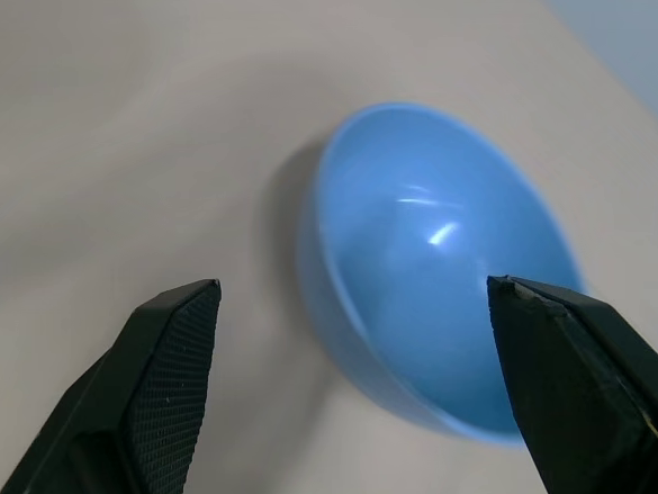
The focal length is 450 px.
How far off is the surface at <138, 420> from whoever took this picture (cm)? 6.1
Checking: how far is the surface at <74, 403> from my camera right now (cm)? 6.0
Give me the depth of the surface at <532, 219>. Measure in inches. 8.9
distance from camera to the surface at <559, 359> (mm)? 73
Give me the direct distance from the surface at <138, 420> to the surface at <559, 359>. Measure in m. 0.066
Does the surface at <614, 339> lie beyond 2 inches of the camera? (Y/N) Y
